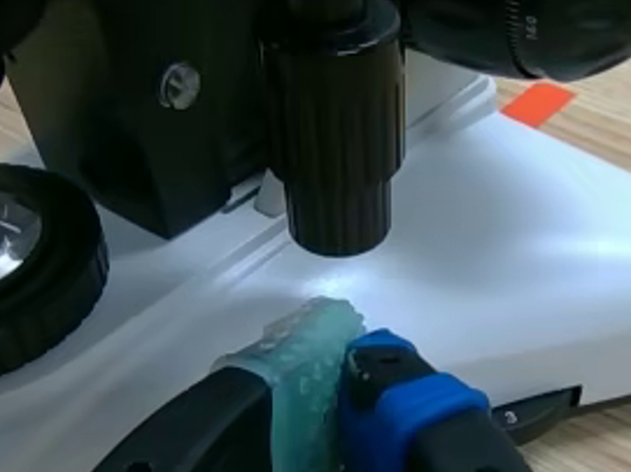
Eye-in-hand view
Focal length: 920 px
ok so the spot at pixel (x=597, y=329) and the spot at pixel (x=105, y=31), which one is further away from the camera in this shot the spot at pixel (x=597, y=329)
Estimate the camera's range to the spot at pixel (x=504, y=59). I need it in inches. about 7.9 in
what is distance of the spot at pixel (x=576, y=156) to the camera
I need it in inches. about 10.6 in
Looking at this photo, what's the depth of the spot at pixel (x=273, y=68)? I need it in inches. about 6.5 in
How far is the spot at pixel (x=275, y=382) from where the picture was taken? I need it in inches. about 4.4 in
For the log: distance between the spot at pixel (x=576, y=156) and the spot at pixel (x=597, y=329)? I need it in inches. about 2.3 in
Estimate the true distance between the spot at pixel (x=504, y=59) and the spot at pixel (x=406, y=254). I need it in inches. about 2.3 in
Say the depth of the spot at pixel (x=406, y=254). I need it in inches. about 9.2 in
